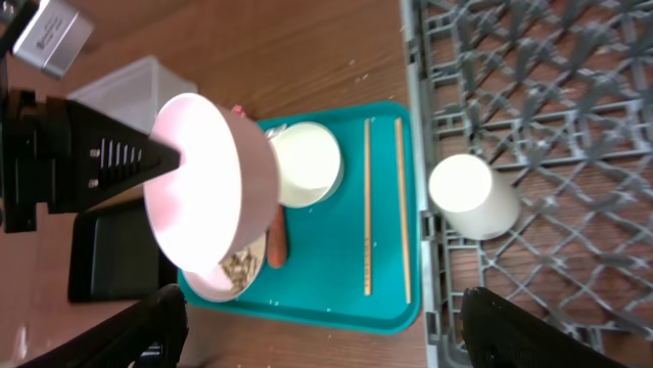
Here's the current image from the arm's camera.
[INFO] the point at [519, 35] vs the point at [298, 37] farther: The point at [298, 37]
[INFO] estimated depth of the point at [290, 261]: 0.50 meters
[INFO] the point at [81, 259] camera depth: 0.69 meters
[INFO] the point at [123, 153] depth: 0.23 meters
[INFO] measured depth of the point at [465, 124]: 0.41 meters
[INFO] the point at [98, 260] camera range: 0.69 meters
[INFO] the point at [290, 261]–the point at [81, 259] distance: 0.50 meters
